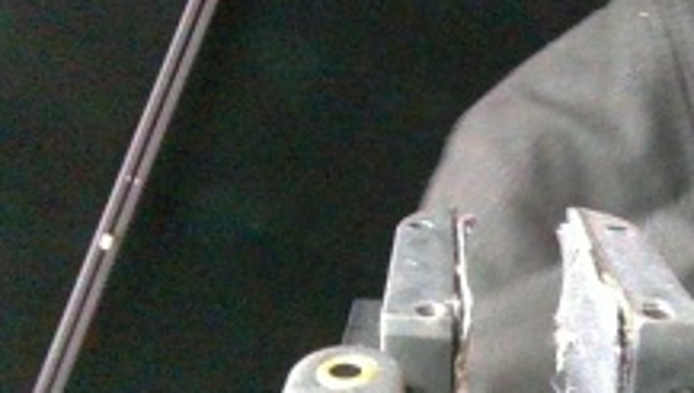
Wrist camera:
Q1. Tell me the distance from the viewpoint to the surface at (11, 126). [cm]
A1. 108 cm

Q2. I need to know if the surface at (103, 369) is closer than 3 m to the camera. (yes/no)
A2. yes

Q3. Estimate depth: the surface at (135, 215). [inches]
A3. 45 in

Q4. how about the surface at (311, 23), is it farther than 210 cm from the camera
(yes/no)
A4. no

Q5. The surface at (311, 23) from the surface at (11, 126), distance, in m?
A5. 0.46 m

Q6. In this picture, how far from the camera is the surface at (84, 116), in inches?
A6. 43 in

